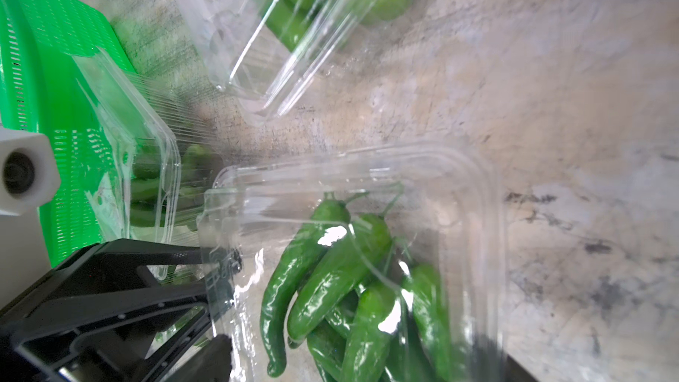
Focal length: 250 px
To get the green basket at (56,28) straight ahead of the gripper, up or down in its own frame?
Up.

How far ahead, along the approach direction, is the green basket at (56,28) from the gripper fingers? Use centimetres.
About 23.5 centimetres.

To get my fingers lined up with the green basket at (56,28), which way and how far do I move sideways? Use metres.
Left 0.297 metres.

